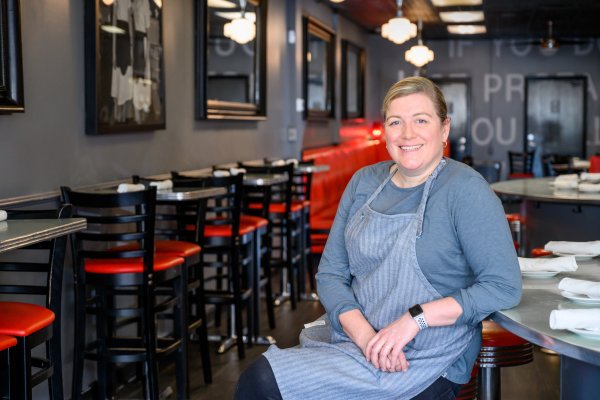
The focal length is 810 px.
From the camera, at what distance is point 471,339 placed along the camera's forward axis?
7.07 feet

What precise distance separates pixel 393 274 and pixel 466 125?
46.3ft

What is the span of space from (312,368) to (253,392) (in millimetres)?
158

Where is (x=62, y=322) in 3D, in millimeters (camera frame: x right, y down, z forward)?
(-1200, 619, 4109)

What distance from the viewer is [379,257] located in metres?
2.19

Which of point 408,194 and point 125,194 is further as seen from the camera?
point 125,194

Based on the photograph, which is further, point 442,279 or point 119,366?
point 119,366

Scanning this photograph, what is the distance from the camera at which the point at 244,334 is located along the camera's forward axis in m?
5.70

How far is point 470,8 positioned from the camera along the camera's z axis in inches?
453

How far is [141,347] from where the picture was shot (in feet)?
13.4

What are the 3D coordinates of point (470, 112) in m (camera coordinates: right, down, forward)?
(3.31, -1.70, 15.80)

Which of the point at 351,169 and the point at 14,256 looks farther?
the point at 351,169

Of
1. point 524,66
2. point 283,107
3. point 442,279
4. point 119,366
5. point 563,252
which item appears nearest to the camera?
point 442,279

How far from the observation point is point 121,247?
4137 millimetres

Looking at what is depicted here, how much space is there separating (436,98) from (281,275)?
4798 millimetres

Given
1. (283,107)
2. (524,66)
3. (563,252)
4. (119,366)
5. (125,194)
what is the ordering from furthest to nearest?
(524,66) → (283,107) → (119,366) → (125,194) → (563,252)

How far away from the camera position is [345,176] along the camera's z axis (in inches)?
422

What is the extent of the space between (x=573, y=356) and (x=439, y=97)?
0.87 metres

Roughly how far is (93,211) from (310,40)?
6.02m

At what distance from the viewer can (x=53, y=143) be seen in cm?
411

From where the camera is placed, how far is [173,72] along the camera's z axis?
5730 millimetres

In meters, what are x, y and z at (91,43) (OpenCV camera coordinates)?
(-1.13, -0.84, 4.39)

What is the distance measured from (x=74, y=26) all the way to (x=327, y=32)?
6436 mm
